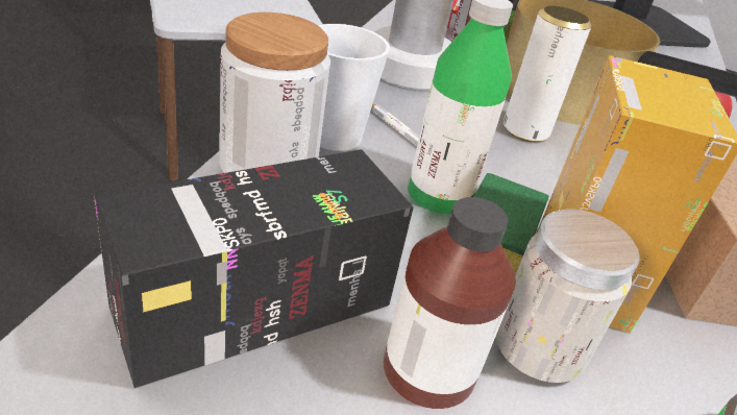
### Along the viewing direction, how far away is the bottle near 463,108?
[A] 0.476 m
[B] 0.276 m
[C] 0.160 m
A

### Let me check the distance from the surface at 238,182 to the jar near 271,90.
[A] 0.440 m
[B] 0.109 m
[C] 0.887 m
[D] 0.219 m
B

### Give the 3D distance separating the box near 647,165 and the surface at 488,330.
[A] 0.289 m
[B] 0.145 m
B

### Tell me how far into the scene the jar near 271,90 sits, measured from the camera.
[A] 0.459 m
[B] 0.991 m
A

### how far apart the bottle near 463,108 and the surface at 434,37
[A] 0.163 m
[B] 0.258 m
B

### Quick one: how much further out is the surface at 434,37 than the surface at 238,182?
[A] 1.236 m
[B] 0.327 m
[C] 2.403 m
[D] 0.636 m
B

